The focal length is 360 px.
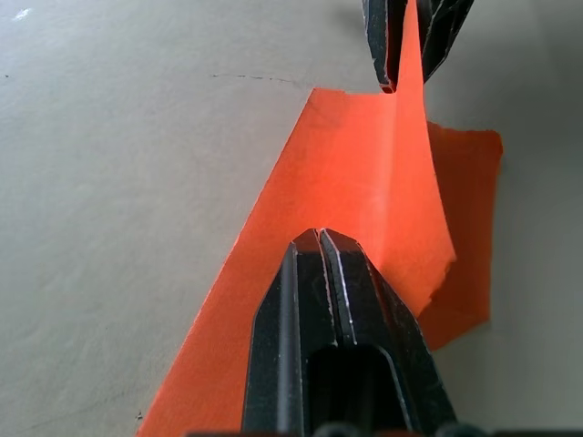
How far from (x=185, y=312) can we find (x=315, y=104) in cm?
9.1

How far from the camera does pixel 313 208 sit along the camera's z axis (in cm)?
11.1

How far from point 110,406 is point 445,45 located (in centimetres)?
13.3

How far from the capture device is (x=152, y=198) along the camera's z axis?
11.0 cm

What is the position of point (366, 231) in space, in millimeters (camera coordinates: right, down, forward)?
(22, 5, 106)

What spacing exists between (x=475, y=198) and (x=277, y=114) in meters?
0.075

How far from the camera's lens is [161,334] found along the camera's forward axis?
0.286 feet

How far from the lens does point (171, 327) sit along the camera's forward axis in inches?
3.48

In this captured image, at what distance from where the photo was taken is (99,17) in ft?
0.536

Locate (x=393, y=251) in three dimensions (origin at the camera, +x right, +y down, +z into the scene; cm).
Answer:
(2.8, 1.0, 10.0)

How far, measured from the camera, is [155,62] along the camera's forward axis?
0.148 meters

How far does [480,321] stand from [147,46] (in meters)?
0.162

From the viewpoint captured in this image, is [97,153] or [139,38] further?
[139,38]

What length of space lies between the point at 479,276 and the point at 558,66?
0.128 meters

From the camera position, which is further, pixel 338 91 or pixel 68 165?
pixel 338 91

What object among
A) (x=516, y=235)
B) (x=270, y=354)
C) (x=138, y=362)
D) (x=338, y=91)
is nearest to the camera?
(x=270, y=354)

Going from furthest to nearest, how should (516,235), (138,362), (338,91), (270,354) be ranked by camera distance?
(338,91)
(516,235)
(138,362)
(270,354)

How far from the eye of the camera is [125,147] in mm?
121

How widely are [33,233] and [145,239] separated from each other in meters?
0.032

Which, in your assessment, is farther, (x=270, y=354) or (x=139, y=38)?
(x=139, y=38)

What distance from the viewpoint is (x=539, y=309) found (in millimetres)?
97

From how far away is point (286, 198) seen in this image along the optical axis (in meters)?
0.113

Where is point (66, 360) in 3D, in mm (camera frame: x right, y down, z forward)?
(-53, 34, 83)
